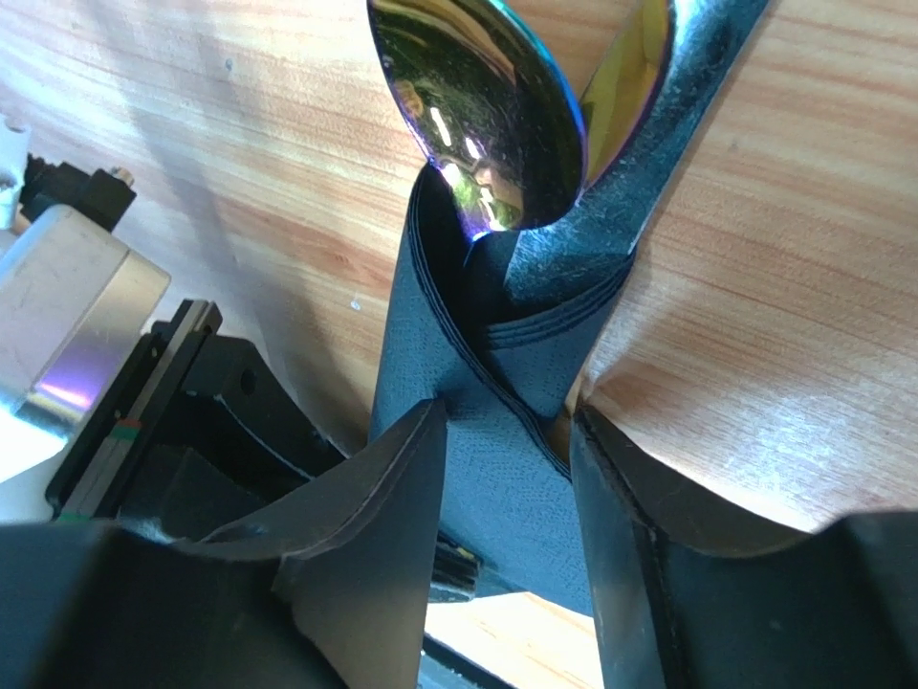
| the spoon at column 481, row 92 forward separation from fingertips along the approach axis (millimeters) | 5 |
